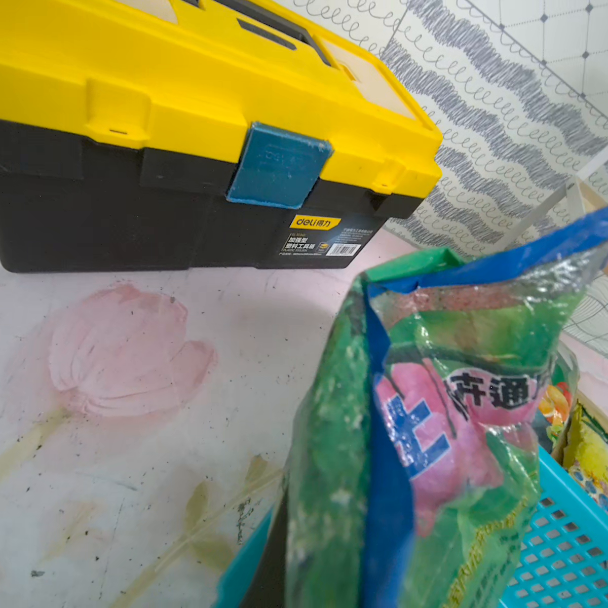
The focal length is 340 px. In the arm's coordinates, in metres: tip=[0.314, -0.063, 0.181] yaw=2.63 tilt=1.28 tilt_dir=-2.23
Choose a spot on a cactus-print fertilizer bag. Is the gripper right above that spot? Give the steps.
Cactus-print fertilizer bag: pixel (379, 490)
Where the gripper would land: (191, 575)
Error right in the picture ≈ -0.003 m
Error up in the picture ≈ -0.010 m, ignoring height (the point only appears above the landing spot because of the viewpoint)
Picture right, in the arm's axes = (cos(yaw), sin(yaw)) = (cos(2.63), sin(2.63)) = (-0.872, 0.490)
Picture up, in the arm's axes = (-sin(yaw), cos(yaw)) = (-0.490, -0.872)
Move = error right × picture right + error up × picture up = -0.003 × (-0.872, 0.490) + (-0.010) × (-0.490, -0.872) = (0.008, 0.007) m
Goal = tip + move = (0.314, -0.063) + (0.008, 0.007) = (0.322, -0.056) m
Length of the move = √(0.008² + 0.007²) = 0.011 m
Lined up (within 0.02 m)? 0.011 < 0.02, so yes
